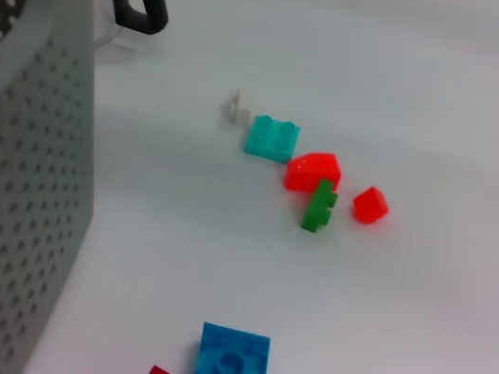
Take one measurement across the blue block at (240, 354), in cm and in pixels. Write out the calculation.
Real size ≈ 3.1 cm
Edges: (199, 347), (268, 359)
Size in the image = sqrt((268 - 199)^2 + (359 - 347)^2) = 70 px
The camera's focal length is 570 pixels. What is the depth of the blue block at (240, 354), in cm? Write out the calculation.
Depth = focal length * real size / size in the image = 570 * 3.1 / 70 = 25.2 cm
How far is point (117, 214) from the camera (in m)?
0.325
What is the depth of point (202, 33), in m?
0.475
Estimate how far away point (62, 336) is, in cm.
26.9
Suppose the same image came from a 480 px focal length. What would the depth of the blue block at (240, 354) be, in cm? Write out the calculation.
Depth = focal length * real size / size in the image = 480 * 3.1 / 70 = 21.3 cm
